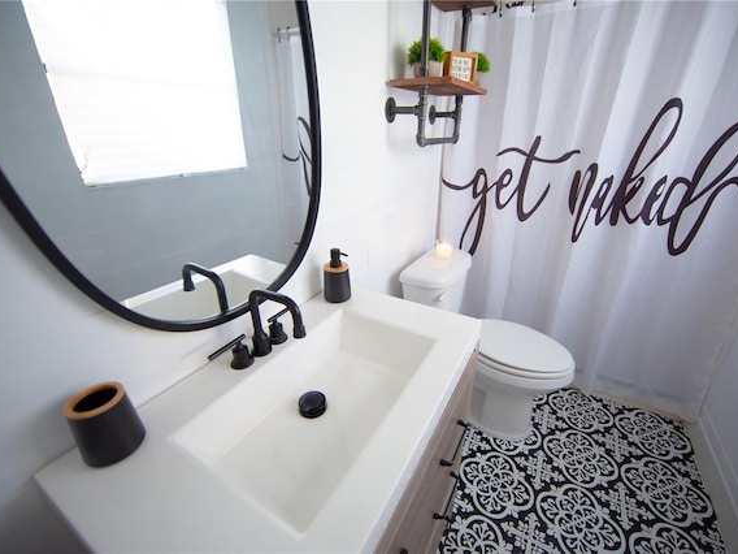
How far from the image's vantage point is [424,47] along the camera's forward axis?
0.99m

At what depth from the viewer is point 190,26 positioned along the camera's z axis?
0.63 meters

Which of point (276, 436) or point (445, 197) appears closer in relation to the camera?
point (276, 436)

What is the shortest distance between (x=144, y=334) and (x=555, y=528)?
4.83 feet

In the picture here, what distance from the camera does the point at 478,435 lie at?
1.57 m

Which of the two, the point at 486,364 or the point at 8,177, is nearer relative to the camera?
the point at 8,177

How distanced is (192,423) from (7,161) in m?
0.49

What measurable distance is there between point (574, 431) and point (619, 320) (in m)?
0.57

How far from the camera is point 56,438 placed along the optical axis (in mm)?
573

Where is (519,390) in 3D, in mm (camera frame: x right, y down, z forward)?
(615, 465, 1344)

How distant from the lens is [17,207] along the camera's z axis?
458mm

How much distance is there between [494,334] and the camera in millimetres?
1500

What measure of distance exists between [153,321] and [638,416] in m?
2.11

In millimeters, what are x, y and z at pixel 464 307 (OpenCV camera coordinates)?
(574, 183, 1978)

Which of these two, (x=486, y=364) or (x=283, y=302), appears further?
(x=486, y=364)

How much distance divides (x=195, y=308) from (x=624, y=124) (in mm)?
1664

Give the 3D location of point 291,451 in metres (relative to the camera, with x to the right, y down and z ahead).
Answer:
(-0.16, 0.37, 0.71)

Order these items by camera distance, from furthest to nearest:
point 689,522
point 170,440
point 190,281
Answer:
1. point 689,522
2. point 190,281
3. point 170,440

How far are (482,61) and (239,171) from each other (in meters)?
1.09

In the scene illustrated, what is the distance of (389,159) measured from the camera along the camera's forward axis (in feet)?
4.06

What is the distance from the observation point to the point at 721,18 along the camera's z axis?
110 cm

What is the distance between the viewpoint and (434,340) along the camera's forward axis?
2.83 feet

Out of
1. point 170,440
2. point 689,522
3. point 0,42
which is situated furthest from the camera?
point 689,522
